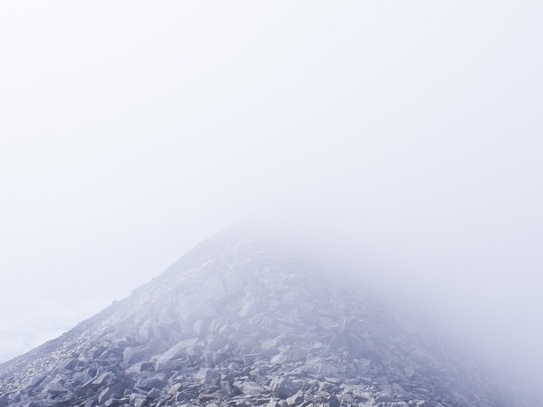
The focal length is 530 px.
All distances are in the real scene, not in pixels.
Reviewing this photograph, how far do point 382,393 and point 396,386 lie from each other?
12.1 feet

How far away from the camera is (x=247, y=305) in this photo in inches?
1598

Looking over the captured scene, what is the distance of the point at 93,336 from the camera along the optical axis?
43911 mm

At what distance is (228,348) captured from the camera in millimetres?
33535

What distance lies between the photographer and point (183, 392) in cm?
2624

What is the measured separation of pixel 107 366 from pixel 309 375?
11.6m

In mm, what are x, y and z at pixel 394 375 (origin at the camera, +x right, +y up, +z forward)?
(8002, -11558, 31759)

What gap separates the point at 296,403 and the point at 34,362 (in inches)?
1131

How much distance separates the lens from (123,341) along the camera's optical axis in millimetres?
36434

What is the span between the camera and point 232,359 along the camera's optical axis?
31.3 meters

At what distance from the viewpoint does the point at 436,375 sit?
35341mm

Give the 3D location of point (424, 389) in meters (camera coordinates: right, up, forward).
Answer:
(9.82, -12.32, 30.98)

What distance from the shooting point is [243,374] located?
1131 inches

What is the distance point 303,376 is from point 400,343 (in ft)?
47.6

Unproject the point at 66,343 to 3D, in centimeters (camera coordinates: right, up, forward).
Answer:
(-1636, -1284, 4762)

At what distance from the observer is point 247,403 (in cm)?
2411

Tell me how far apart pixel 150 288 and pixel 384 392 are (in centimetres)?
3624

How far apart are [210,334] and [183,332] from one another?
2361 mm
